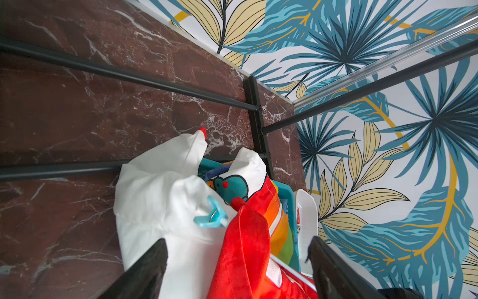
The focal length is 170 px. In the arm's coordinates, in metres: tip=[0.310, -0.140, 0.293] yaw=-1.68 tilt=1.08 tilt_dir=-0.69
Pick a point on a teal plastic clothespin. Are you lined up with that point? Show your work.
Teal plastic clothespin: pixel (216, 219)
Going straight down, the gripper lands at: (143, 230)
Gap right in the picture ≈ 0.060 m
Gap up in the picture ≈ 0.010 m
Picture right, in the arm's axes = (cos(yaw), sin(yaw)) = (cos(-1.68), sin(-1.68)) = (-0.109, -0.994)
Picture up, in the arm's axes = (-sin(yaw), cos(yaw)) = (0.994, -0.109)
Move = gap right × picture right + gap up × picture up = 0.060 × (-0.109, -0.994) + 0.010 × (0.994, -0.109) = (0.003, -0.061) m
Goal = tip + move = (0.310, -0.140) + (0.003, -0.061) = (0.313, -0.201) m
Distance to move = √(0.003² + (-0.061)²) = 0.061 m
Lined up (within 0.02 m)? 0.061 ≥ 0.02, so no
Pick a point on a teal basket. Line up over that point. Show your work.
Teal basket: pixel (286, 194)
Going straight down, the gripper lands at: (143, 230)
Gap right in the picture ≈ 0.376 m
Gap up in the picture ≈ 0.068 m
Picture right, in the arm's axes = (cos(yaw), sin(yaw)) = (cos(-1.68), sin(-1.68)) = (-0.109, -0.994)
Picture up, in the arm's axes = (-sin(yaw), cos(yaw)) = (0.994, -0.109)
Move = gap right × picture right + gap up × picture up = 0.376 × (-0.109, -0.994) + 0.068 × (0.994, -0.109) = (0.027, -0.381) m
Goal = tip + move = (0.310, -0.140) + (0.027, -0.381) = (0.337, -0.521) m
Distance to move = √(0.027² + (-0.381)²) = 0.382 m
Already lined up (within 0.02 m)? 0.382 ≥ 0.02, so no
